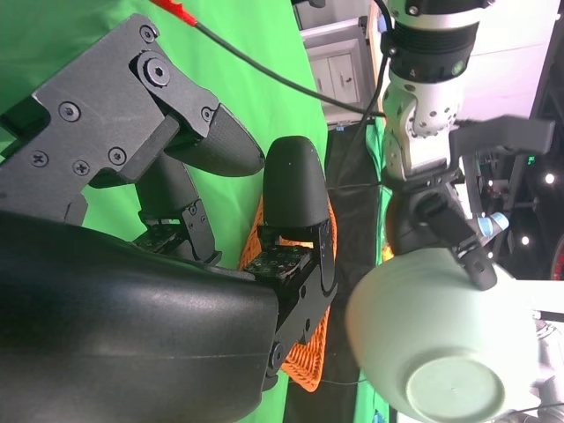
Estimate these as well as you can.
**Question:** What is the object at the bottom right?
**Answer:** It is a pale green bowl held by another robot hand.

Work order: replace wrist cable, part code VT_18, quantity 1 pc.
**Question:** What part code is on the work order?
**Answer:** The part code is VT_18.

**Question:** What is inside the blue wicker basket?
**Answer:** The wicker basket is orange, not blue, and its contents are mostly hidden behind the gripper.

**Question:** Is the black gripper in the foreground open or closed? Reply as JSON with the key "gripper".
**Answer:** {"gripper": "open"}

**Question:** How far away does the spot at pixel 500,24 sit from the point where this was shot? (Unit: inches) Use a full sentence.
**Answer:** The scene depth at the spot at pixel 500,24 is 83.1 in.

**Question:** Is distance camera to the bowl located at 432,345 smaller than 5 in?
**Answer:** no

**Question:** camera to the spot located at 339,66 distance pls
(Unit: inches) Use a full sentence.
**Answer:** The distance between the lens and the spot located at 339,66 is 87.5 in.

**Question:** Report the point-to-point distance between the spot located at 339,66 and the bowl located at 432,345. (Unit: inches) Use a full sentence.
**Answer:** distance from the spot located at 339,66 to the bowl located at 432,345 is roughly 86.9 in

